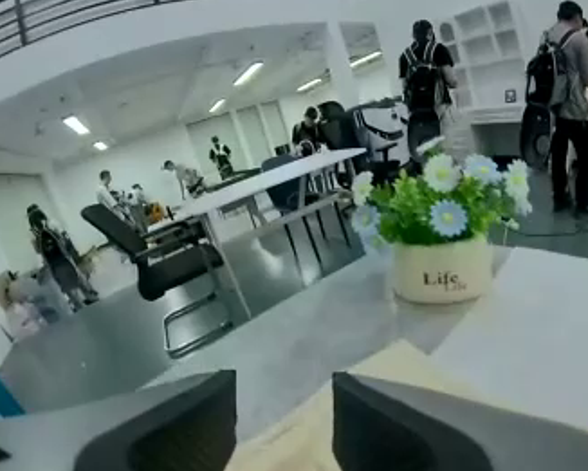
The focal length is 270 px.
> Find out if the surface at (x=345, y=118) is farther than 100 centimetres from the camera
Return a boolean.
True
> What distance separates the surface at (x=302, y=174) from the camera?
159.2 centimetres.
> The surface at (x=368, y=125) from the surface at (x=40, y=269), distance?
483.4 centimetres.
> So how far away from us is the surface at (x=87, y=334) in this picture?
212.4 centimetres.
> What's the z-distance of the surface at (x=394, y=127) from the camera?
309.1 centimetres.
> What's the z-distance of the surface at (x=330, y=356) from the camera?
29.7 centimetres.
